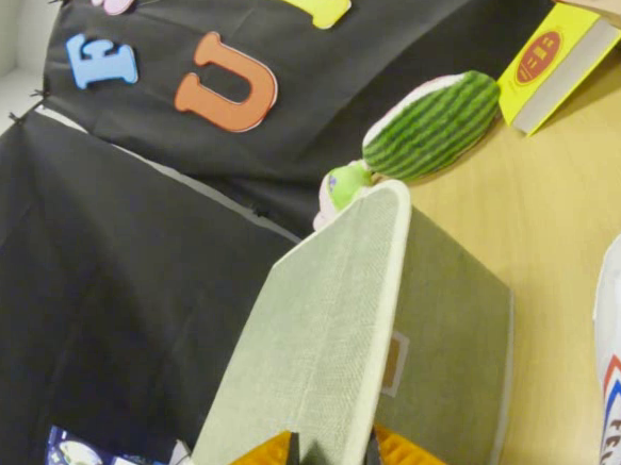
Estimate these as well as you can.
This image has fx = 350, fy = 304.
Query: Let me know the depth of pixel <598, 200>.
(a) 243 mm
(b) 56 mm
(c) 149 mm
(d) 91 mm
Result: (a)
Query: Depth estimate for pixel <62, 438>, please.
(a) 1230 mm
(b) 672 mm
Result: (b)
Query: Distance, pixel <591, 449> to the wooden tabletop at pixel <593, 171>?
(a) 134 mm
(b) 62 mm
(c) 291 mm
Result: (c)
